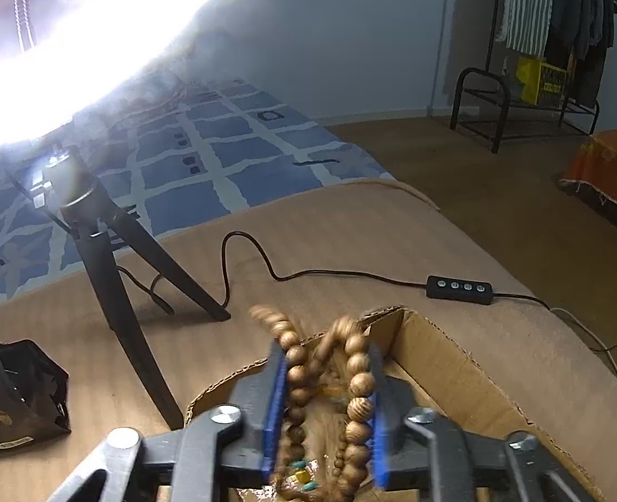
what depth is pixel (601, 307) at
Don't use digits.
seventy centimetres
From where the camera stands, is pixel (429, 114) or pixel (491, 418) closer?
pixel (491, 418)
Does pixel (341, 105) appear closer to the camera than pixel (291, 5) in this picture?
no
